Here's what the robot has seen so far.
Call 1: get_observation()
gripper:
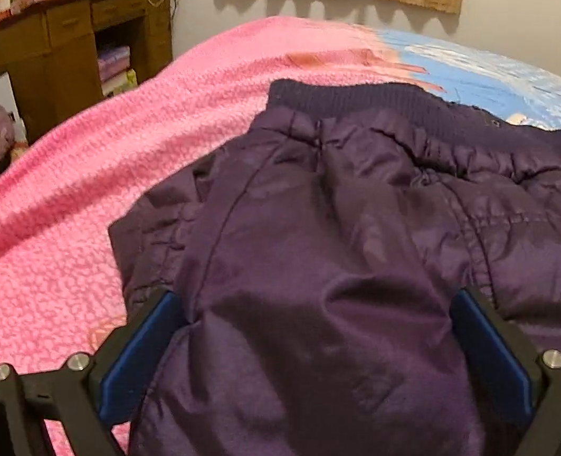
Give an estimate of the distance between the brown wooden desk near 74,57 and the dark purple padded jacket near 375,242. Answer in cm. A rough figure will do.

136 cm

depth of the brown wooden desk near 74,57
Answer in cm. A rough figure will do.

95 cm

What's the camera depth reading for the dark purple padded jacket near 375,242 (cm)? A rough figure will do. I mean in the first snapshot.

11 cm

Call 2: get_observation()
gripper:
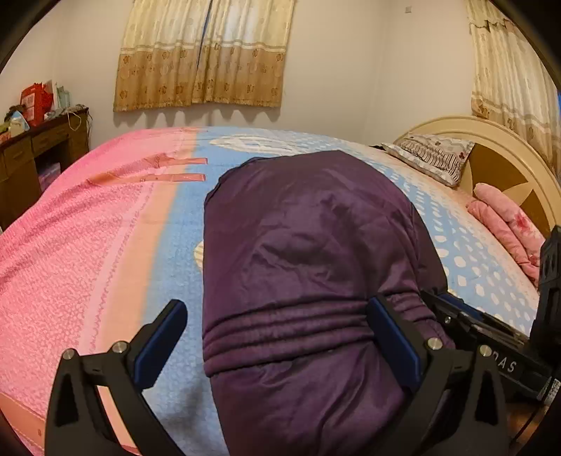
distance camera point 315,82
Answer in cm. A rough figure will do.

141 cm

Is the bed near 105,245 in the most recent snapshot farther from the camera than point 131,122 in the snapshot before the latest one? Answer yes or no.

no

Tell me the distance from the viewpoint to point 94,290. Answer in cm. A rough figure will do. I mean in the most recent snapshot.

16 cm

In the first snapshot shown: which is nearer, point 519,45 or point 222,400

point 222,400

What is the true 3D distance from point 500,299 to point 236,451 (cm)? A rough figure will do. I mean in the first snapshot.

10 cm

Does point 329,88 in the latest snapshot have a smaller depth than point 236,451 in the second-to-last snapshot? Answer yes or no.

no

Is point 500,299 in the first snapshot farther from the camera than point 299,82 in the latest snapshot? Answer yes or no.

no

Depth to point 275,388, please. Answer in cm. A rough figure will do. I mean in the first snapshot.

9 cm

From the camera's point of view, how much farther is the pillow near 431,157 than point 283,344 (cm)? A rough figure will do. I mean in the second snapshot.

81 cm

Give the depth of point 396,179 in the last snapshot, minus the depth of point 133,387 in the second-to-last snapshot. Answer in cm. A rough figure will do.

58 cm

